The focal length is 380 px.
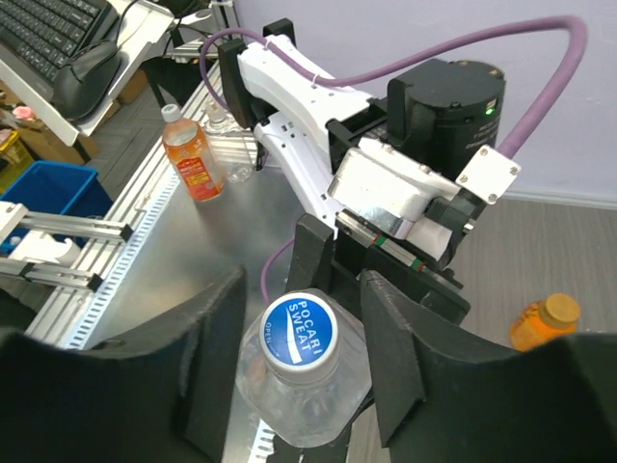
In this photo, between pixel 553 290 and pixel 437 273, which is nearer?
pixel 437 273

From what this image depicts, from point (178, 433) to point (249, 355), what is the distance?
9.0cm

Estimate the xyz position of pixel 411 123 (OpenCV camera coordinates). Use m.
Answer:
(0.059, -0.063, 0.221)

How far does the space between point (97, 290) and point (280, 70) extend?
0.56 metres

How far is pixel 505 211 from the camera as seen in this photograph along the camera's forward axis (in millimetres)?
693

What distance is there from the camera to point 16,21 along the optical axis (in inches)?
21.50

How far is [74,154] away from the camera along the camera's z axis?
215.4cm

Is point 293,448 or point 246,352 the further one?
point 293,448

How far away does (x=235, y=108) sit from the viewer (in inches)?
18.76

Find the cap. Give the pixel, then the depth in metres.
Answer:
(301, 333), 0.128 metres

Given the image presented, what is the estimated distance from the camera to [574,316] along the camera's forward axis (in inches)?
17.77

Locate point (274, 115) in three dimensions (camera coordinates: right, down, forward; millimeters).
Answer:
(-46, -148, 481)

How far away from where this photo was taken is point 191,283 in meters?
0.68

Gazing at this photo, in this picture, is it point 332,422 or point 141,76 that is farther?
point 141,76

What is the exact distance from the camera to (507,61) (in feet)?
1.91

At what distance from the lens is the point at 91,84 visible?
1.390ft

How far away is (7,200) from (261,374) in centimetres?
172.5

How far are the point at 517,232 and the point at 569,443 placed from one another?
2.350 feet
